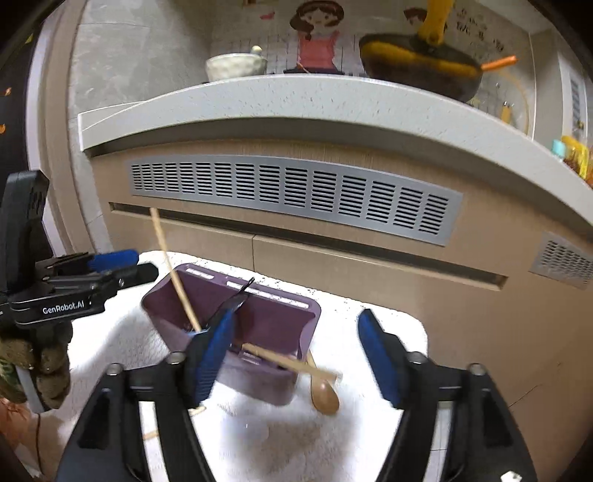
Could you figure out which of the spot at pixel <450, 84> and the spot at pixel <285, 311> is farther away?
the spot at pixel <450, 84>
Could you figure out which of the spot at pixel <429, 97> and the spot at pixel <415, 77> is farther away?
the spot at pixel <415, 77>
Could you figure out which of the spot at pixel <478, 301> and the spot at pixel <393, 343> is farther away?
the spot at pixel <478, 301>
